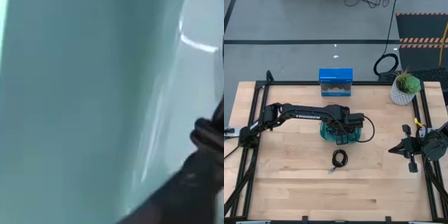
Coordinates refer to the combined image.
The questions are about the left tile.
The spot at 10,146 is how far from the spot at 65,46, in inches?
Approx. 1.4 inches.

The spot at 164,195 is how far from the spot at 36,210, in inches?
Approx. 3.2 inches.

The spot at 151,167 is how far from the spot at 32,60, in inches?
Approx. 3.6 inches.

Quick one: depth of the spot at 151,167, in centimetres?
Approx. 19.3 centimetres.

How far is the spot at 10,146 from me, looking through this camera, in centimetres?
Approx. 12.9 centimetres.

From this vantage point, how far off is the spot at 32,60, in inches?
Approx. 4.8 inches.

